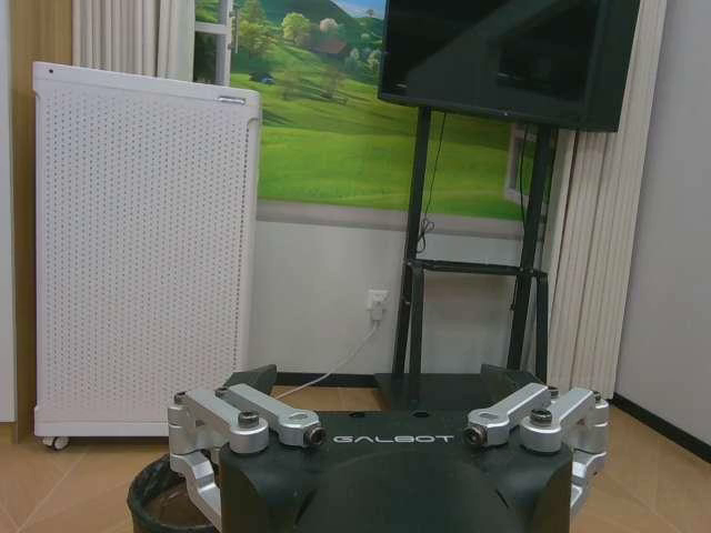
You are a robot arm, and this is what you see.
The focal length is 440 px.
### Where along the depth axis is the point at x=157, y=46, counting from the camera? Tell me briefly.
1.46 meters or so.

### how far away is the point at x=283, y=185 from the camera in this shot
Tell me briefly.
That's 1.72 meters.

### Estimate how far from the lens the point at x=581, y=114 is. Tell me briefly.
Looks like 1.62 meters.

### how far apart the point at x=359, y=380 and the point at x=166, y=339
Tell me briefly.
Estimated: 0.90 meters.

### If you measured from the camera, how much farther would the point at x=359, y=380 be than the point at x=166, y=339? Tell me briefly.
The gap is 0.66 meters.

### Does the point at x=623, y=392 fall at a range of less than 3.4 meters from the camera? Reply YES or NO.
YES

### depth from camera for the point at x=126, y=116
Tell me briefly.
1.12 meters from the camera.

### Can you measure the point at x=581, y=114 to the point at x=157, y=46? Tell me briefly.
I get 1.53 meters.

